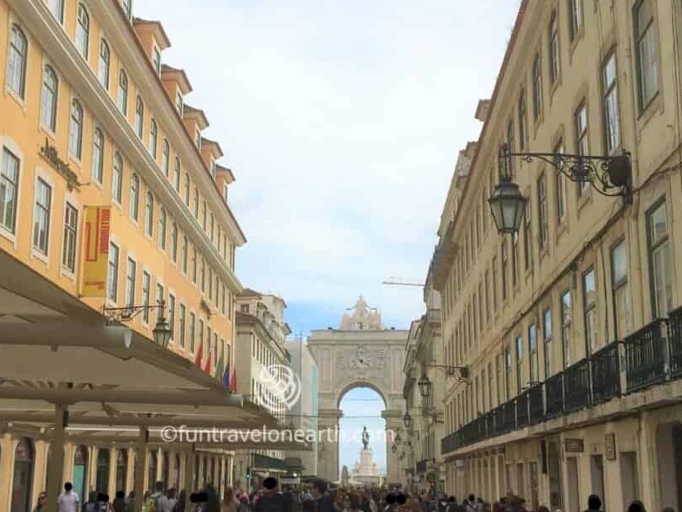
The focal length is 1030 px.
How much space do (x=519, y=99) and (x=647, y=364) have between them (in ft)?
49.0

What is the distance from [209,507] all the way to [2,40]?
35.5 ft

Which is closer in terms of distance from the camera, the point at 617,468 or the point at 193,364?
the point at 193,364

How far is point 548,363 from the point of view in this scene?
78.3 feet

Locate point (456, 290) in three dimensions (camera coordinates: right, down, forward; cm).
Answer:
(557, 165, 5024)

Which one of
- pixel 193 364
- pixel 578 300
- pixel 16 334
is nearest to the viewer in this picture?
pixel 16 334

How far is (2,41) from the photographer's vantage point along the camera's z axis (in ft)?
70.2

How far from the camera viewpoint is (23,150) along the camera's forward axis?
22900 millimetres

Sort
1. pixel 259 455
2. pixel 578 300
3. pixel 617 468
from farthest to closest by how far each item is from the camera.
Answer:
pixel 259 455 → pixel 578 300 → pixel 617 468

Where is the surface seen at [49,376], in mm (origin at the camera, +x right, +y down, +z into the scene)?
(-2537, 1050, 8830)

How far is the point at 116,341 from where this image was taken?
5380 mm

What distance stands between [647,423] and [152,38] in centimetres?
2667

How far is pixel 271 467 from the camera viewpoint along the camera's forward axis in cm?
7596

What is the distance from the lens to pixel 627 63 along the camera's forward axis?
52.2 feet

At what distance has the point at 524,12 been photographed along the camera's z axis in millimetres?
24462

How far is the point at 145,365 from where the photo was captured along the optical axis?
8143 mm

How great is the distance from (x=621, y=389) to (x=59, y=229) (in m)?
15.5

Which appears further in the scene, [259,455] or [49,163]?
[259,455]

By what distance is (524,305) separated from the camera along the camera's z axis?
89.2ft

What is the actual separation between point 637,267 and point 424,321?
58.4 metres

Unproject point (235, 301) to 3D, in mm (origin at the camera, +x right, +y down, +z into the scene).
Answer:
(-6387, 2723, 61632)

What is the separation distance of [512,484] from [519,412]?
193 inches
